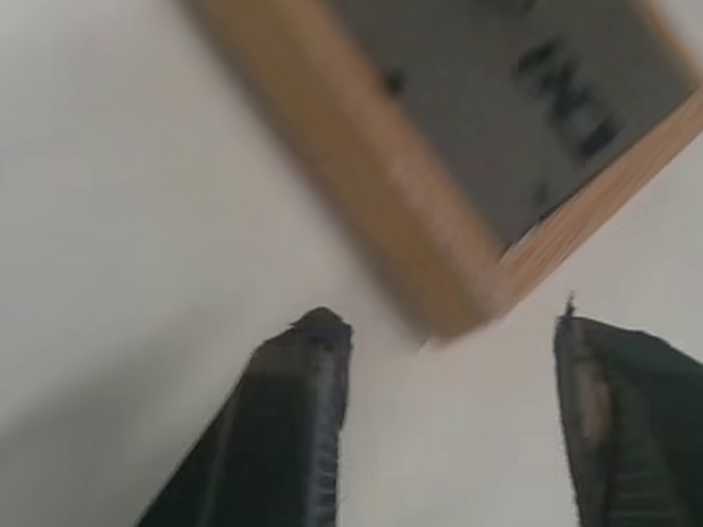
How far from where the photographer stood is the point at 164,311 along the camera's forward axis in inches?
5.53

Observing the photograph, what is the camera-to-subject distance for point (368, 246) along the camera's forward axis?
16.7 centimetres

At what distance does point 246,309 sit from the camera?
14.8cm

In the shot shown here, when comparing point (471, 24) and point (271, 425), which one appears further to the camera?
point (471, 24)

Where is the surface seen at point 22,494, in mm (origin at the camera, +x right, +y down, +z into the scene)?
(-47, 33, 120)

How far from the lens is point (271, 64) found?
15.9 cm

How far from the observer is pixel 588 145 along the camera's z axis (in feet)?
0.589

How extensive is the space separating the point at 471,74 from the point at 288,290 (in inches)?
2.30

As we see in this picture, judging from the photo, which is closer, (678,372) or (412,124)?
(678,372)

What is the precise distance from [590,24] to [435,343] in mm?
90

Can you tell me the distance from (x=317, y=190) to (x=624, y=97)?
0.262 ft

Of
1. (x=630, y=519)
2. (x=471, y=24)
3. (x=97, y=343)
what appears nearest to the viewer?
(x=630, y=519)

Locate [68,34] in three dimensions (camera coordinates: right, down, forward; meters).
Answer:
(-0.051, -0.041, 0.150)

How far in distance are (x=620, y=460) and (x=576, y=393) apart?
0.012 metres

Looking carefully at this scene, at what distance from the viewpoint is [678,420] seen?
2.87 inches

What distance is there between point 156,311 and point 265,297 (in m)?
0.021

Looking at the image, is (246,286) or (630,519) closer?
(630,519)

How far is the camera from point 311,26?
0.495 feet

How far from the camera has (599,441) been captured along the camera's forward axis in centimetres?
8.2

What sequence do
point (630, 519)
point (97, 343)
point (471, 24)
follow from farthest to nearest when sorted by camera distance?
point (471, 24) > point (97, 343) > point (630, 519)

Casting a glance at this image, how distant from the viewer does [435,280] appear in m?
0.157

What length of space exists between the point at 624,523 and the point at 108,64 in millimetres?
119

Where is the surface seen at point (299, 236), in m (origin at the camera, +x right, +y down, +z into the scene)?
(-0.010, -0.005, 0.160)
